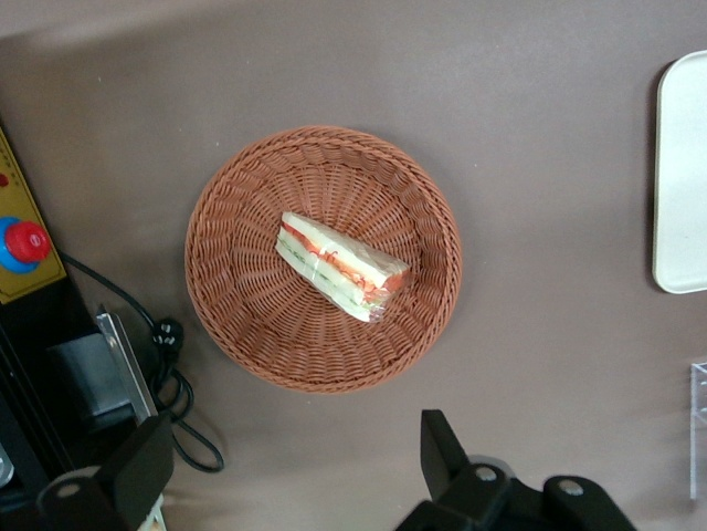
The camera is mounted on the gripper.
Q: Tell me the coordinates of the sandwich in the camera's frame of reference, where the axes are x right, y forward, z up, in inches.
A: -0.1, 15.9, -0.1
